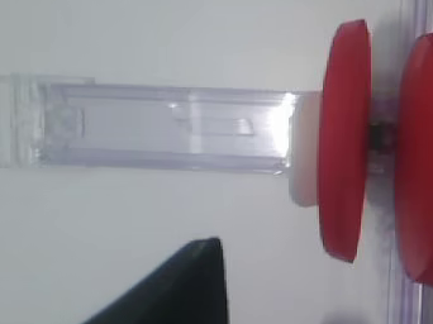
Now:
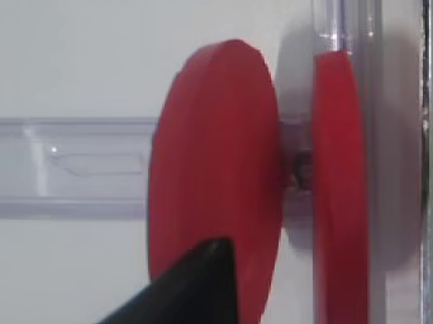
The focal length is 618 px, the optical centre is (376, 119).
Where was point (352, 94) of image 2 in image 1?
out of view
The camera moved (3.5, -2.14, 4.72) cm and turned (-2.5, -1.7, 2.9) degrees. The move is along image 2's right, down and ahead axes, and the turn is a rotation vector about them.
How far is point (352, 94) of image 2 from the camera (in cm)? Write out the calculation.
In image 1: out of view, so can't triangulate
Depth ≈ 13.6 cm
